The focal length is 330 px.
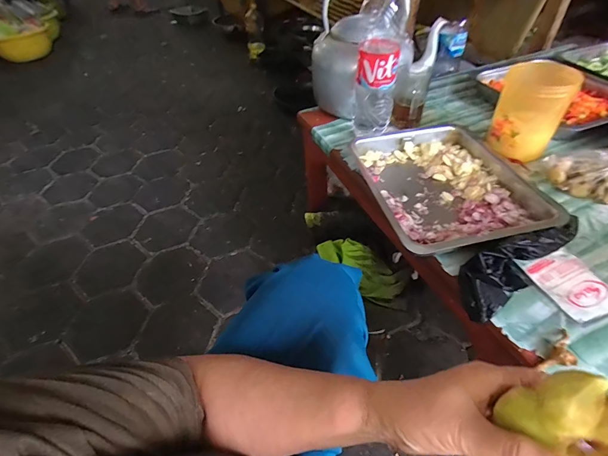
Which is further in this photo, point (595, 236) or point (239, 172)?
point (239, 172)

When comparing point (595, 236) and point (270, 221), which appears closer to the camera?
point (595, 236)

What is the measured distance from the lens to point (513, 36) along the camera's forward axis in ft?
3.981

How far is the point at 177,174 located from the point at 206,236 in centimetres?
36.0

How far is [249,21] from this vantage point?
1.832 meters

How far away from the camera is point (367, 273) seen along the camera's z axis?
33.33 inches

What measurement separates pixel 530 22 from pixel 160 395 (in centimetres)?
150.3

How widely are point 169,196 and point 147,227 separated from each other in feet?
0.610

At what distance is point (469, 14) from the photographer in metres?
1.404

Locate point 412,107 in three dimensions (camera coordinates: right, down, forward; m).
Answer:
(0.238, -0.264, 0.724)

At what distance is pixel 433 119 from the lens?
82.4 cm

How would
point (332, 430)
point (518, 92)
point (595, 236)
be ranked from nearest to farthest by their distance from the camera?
1. point (332, 430)
2. point (595, 236)
3. point (518, 92)

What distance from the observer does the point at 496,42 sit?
4.301 ft

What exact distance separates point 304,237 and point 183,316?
1.345ft

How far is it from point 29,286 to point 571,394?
1.247 m

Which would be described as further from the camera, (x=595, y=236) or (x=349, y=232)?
(x=349, y=232)

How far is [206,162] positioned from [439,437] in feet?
4.255

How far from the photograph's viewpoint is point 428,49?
782 millimetres

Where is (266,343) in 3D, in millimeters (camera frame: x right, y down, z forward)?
(-40, 125, 360)

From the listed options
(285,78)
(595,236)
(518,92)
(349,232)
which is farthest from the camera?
(285,78)

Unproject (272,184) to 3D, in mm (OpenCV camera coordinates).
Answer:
(-119, -163, 1234)

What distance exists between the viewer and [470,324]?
463mm

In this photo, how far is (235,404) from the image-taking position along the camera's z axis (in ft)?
0.985
